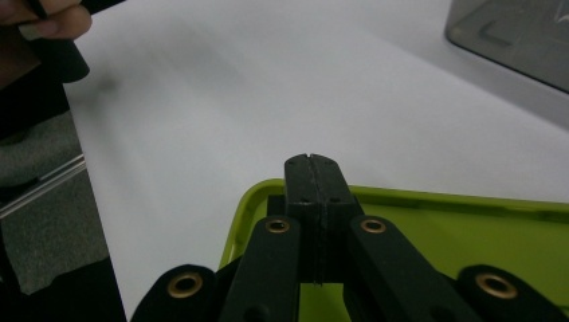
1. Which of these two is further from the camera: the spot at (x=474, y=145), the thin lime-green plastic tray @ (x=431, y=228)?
The spot at (x=474, y=145).
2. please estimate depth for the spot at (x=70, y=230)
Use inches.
37.2 inches.
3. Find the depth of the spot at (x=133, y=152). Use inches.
7.4 inches.
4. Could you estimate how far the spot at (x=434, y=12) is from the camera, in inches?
8.5 inches.
